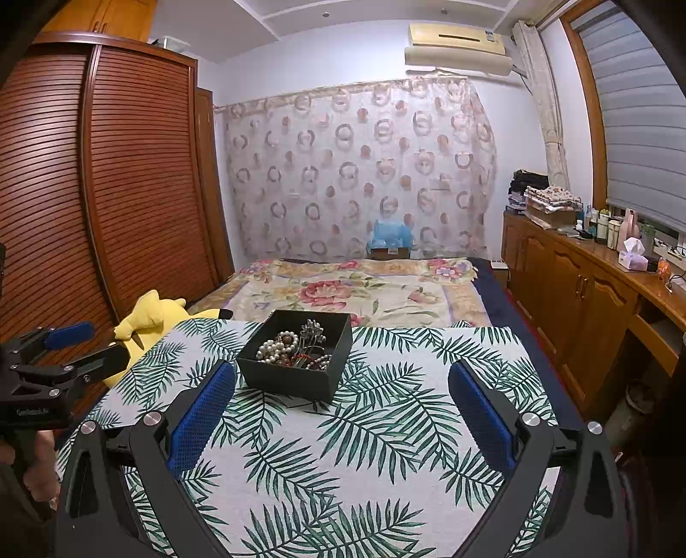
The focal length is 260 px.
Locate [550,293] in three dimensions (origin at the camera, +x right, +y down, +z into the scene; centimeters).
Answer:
(124.6, 2.5, 121.9)

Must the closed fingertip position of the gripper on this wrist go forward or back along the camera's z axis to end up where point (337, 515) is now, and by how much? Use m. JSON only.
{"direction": "forward", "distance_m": 0.048}

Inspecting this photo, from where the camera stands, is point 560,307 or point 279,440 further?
point 560,307

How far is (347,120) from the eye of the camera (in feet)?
5.917

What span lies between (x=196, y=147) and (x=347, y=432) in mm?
1532

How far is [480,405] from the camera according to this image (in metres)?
0.078

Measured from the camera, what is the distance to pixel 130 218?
816mm

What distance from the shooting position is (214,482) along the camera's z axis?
205 millimetres

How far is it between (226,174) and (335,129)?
108.5 centimetres

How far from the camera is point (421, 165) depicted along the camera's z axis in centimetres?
185.4

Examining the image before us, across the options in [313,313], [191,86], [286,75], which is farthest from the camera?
[286,75]

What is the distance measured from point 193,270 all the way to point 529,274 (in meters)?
2.111

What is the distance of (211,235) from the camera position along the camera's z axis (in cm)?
139.2

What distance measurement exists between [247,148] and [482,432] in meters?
2.489

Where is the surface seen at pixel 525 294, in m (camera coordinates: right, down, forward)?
(1.318, 0.036, 1.563)

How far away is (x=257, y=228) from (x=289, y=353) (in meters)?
2.150

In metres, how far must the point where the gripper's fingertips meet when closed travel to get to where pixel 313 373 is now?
0.176

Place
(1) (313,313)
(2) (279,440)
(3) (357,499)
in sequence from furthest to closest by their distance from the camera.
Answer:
(1) (313,313) → (2) (279,440) → (3) (357,499)

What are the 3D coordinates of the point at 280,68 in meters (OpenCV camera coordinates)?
(-0.538, -1.944, 1.673)

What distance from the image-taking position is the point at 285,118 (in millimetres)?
1853

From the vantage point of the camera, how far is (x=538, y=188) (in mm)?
1450

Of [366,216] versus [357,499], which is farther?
[366,216]

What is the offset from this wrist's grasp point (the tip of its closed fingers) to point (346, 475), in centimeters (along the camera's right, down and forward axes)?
(0.4, 15.0, 8.9)

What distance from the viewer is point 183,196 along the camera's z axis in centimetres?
113.8

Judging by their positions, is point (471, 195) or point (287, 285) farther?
point (471, 195)

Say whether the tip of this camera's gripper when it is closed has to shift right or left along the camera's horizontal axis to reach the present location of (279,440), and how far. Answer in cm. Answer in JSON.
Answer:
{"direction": "left", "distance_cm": 7.2}

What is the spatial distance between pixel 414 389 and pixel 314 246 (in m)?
2.063
